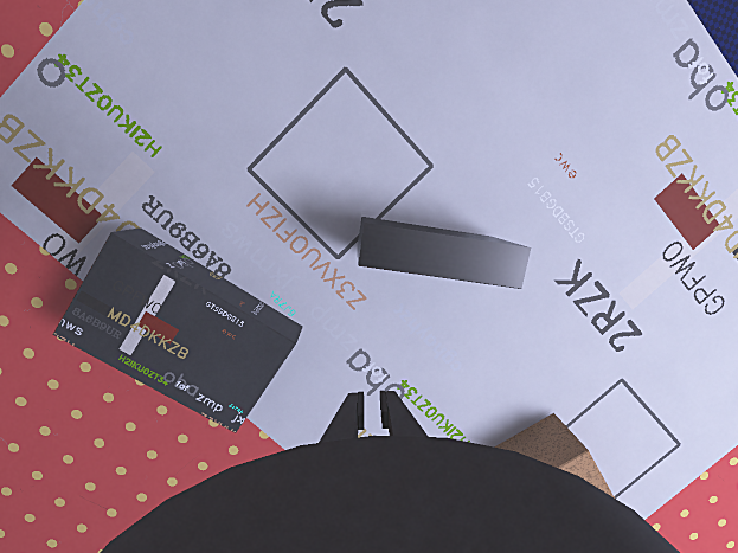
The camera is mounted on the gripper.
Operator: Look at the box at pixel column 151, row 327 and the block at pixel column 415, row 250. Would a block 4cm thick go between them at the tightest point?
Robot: Yes
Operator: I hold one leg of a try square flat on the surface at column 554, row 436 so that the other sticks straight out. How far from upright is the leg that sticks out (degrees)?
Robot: 90°
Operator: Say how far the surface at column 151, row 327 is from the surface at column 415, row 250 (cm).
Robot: 18cm
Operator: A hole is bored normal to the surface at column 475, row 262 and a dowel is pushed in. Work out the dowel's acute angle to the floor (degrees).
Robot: 90°
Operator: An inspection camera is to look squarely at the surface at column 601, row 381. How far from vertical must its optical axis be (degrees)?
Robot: 0°
